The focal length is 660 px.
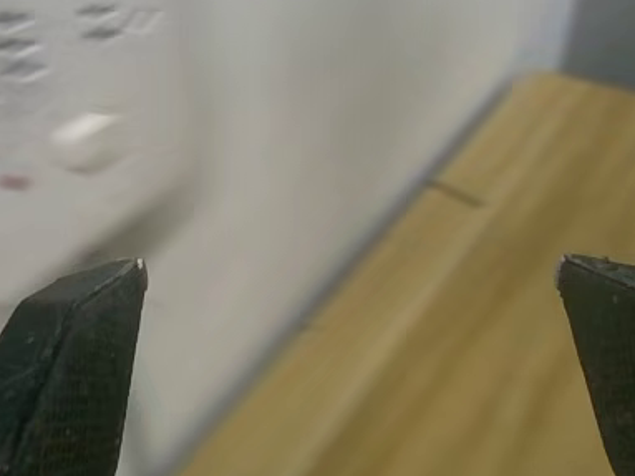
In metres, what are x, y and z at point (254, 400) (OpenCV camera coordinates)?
(-0.036, 0.093, 0.376)

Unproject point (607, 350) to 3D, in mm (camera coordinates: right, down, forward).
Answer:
(39, 15, 90)

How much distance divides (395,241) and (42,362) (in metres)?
0.405

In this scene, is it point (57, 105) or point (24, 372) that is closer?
point (24, 372)

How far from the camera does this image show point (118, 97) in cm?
18.4

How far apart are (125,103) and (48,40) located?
1.28 inches

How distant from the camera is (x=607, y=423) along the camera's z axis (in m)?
0.090

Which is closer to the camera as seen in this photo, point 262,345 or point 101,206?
point 101,206

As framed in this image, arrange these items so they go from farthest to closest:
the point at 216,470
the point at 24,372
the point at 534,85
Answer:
the point at 534,85, the point at 216,470, the point at 24,372

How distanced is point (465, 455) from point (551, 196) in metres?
0.226

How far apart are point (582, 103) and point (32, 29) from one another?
53.8 centimetres

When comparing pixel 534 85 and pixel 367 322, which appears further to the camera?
pixel 534 85

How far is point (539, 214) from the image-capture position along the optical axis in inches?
18.49

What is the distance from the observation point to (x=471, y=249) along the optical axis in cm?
44.9

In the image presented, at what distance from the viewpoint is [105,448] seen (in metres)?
0.080

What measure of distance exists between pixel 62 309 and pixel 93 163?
11.9 centimetres

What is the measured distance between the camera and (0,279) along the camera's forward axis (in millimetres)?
170

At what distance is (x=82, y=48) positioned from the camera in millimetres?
167

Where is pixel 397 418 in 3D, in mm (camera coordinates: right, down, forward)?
(43, 98, 359)

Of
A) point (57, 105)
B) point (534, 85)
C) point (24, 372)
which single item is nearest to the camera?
point (24, 372)

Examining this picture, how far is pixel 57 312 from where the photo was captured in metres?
0.074

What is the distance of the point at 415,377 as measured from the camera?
377 mm

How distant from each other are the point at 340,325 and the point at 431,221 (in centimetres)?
11.7
